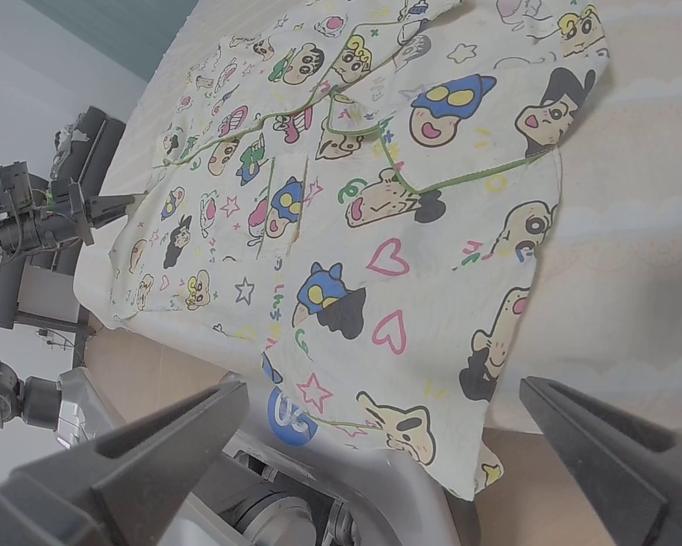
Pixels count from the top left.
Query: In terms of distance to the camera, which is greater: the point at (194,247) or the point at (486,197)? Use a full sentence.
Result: When the point at (194,247) and the point at (486,197) are compared by camera distance, the farther is the point at (194,247).
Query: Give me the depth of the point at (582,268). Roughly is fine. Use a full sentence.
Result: From where the picture was taken, the point at (582,268) is about 11 centimetres away.
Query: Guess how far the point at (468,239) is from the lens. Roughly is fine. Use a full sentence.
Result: In camera coordinates, the point at (468,239) has a depth of 15 centimetres.
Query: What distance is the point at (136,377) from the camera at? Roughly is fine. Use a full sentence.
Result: The z-distance from the camera to the point at (136,377) is 129 centimetres.
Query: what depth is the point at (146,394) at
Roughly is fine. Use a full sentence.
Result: The point at (146,394) is at a depth of 121 centimetres.
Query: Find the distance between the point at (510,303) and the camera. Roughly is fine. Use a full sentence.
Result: Relative to the camera, the point at (510,303) sits at a depth of 13 centimetres.
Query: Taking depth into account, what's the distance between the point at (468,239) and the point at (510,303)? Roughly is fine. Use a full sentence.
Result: The point at (468,239) and the point at (510,303) are 4 centimetres apart.
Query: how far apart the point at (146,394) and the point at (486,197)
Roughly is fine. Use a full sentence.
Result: Going straight from the point at (146,394) to the point at (486,197) covers 156 centimetres.
